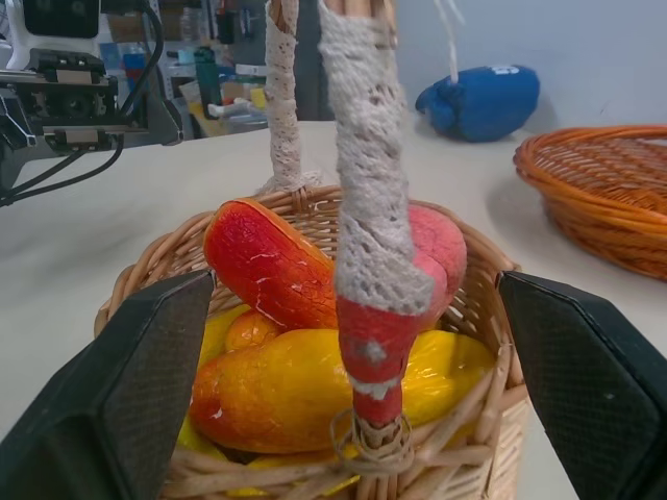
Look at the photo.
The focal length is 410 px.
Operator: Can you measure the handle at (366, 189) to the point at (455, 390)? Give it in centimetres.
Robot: 11.7 cm
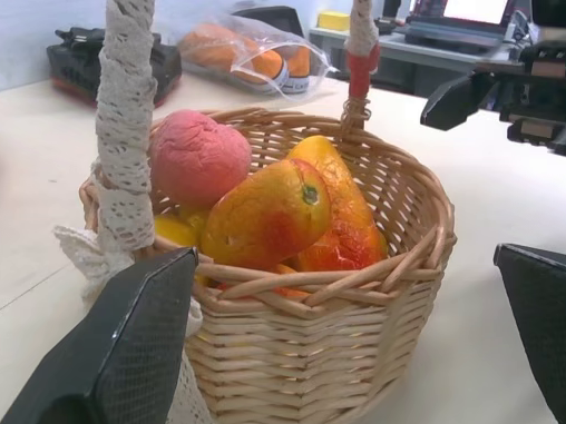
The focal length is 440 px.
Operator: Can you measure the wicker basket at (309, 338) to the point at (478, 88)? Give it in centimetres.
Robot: 17.4 cm
